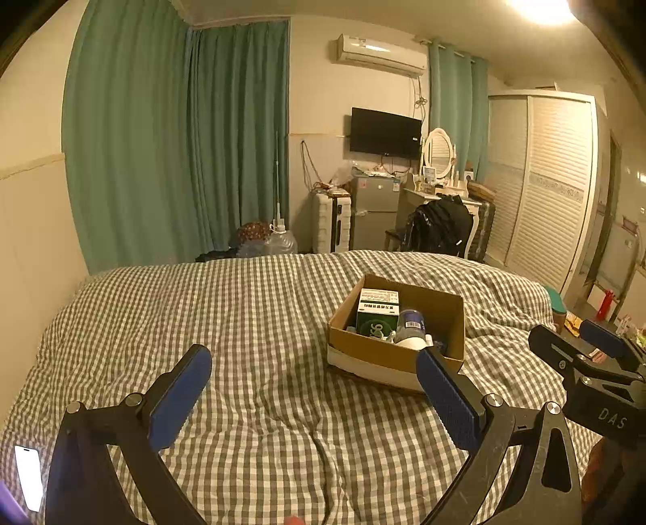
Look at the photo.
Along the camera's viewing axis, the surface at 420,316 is 0.459m out.
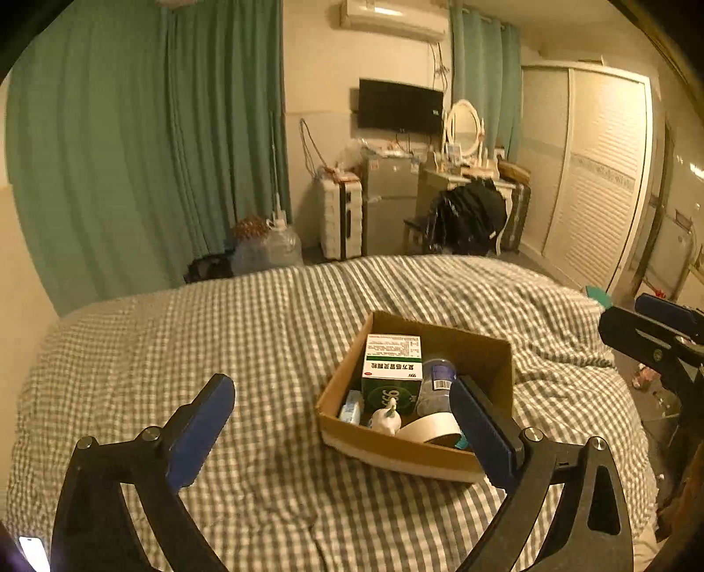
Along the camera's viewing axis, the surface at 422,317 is 0.509m out.
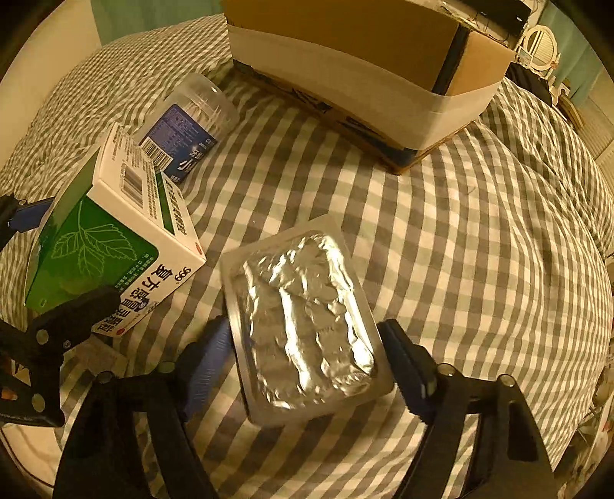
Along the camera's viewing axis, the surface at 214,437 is 0.088m out.
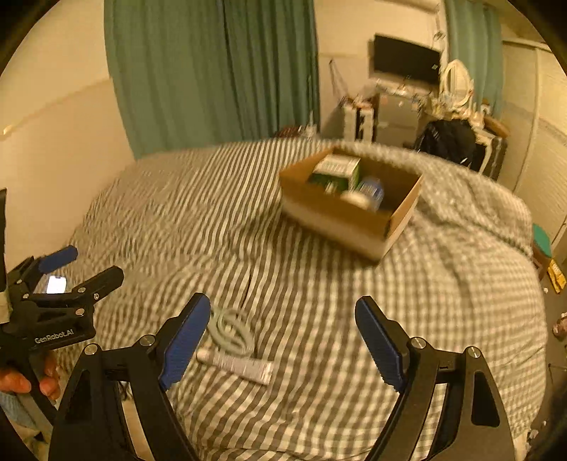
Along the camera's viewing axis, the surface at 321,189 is 0.327m out.
